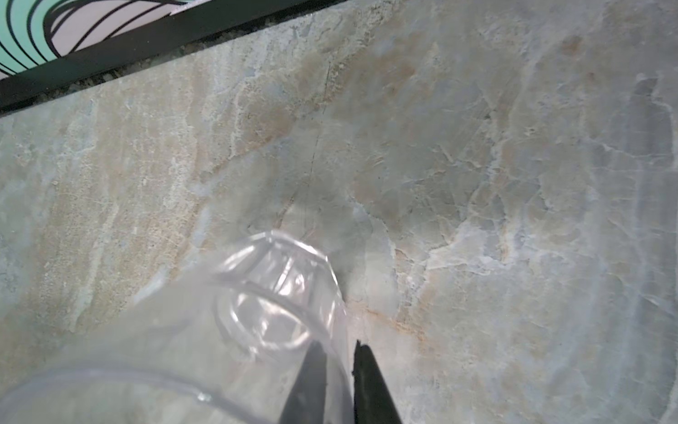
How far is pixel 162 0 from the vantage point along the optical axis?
188 mm

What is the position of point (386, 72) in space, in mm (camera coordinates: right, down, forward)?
(24, -65, 148)

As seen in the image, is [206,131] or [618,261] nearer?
[618,261]

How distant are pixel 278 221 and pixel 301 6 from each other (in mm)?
116

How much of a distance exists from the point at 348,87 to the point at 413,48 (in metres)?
0.036

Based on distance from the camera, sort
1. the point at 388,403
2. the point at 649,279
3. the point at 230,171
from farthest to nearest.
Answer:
the point at 230,171 > the point at 649,279 > the point at 388,403

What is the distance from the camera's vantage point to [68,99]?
7.64 inches

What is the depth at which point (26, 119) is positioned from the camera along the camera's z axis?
202 mm

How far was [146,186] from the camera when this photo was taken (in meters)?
0.180

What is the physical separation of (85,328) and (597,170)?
281 mm

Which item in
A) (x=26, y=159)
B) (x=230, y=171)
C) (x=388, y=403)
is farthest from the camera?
(x=26, y=159)

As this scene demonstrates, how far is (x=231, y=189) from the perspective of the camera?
0.549 feet

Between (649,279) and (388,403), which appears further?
(649,279)

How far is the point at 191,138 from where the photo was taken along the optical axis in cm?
17.3

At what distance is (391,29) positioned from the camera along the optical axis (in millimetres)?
148

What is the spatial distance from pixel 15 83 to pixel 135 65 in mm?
121

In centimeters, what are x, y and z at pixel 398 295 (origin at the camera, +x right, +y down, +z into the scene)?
(2.8, 3.6, 14.8)

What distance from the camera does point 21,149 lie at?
203 millimetres

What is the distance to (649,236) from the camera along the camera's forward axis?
0.413ft

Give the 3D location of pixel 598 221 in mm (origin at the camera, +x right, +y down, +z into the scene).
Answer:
(107, 3, 130)

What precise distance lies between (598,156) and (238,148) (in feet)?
0.553

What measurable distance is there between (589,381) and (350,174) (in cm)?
12.8

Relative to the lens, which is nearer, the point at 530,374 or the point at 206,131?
the point at 530,374
